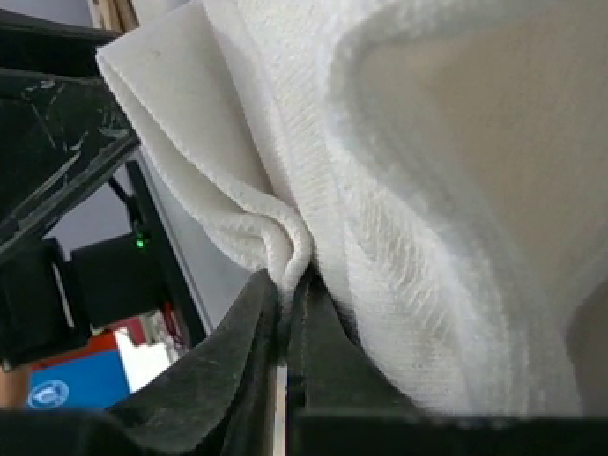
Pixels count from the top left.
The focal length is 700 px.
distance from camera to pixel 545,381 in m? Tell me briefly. Roughly 0.081 metres from the viewpoint.
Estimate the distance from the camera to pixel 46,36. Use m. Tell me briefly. 0.173 metres or so.
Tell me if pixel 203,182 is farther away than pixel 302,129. yes
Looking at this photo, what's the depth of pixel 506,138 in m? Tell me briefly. 0.078 metres from the camera.
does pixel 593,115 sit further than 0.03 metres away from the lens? yes
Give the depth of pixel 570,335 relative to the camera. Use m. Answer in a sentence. It's about 0.084 metres away.
